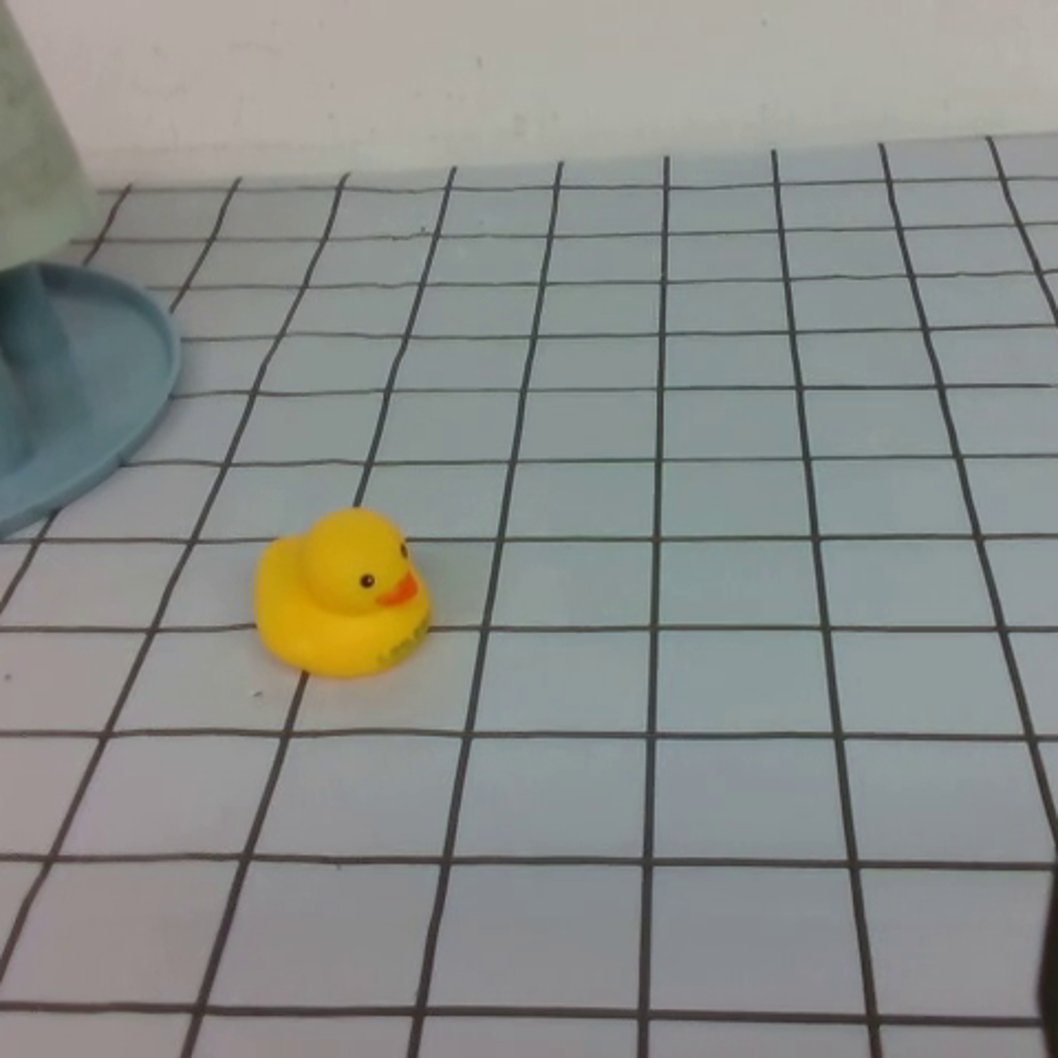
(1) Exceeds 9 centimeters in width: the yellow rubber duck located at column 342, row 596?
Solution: no
